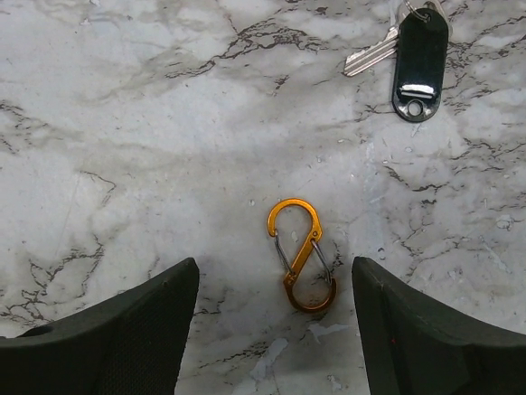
Question: Switching this landscape shot to portrait by rotating it 90 degrees to the right, is the orange S-shaped metal clip at <314, 235> above or below the black oblong plastic tag at <422, 41>? Answer in JSON.
Answer: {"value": "above"}

Question: The black oblong plastic tag at <422, 41> would vanish from the frame earliest under a pan in which direction, right or left? Answer in JSON.
Answer: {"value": "left"}

Question: Sweeping upward from the bottom border of the picture, would the black oblong plastic tag at <422, 41> be reached before the orange S-shaped metal clip at <314, 235>? Answer in JSON.
Answer: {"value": "no"}

